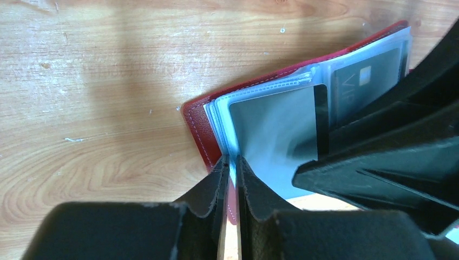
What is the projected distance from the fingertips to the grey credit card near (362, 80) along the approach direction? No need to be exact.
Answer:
4 centimeters forward.
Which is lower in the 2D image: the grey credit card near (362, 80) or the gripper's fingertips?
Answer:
The gripper's fingertips are lower in the 2D image.
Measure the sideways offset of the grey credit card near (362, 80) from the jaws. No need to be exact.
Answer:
Probably 8 centimeters right.
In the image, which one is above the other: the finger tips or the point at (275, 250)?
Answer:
In the image, the finger tips are above the point at (275, 250).
